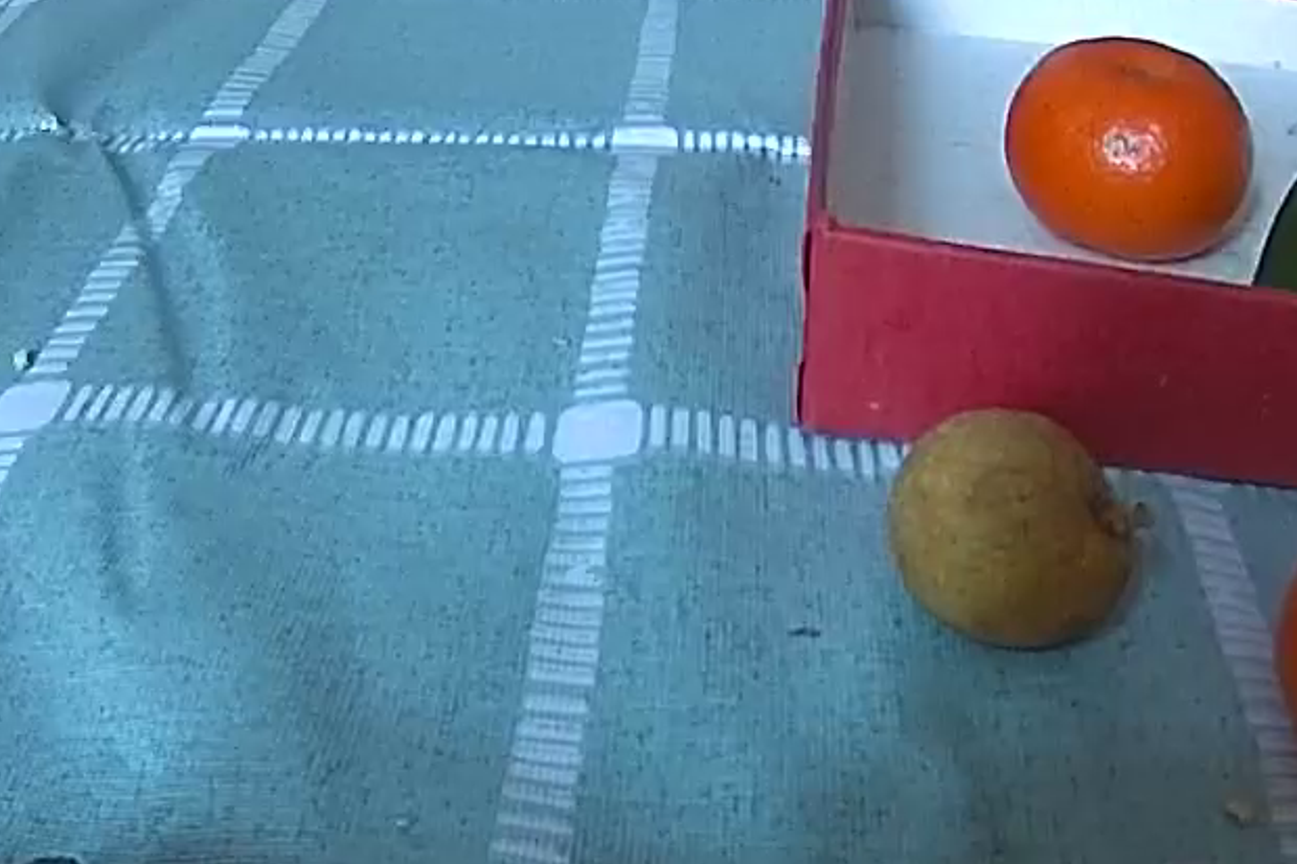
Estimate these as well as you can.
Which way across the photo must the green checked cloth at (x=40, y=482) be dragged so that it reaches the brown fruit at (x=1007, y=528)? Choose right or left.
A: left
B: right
B

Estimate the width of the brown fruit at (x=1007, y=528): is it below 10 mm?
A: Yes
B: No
B

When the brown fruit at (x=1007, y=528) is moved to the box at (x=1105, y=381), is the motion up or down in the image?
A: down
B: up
B

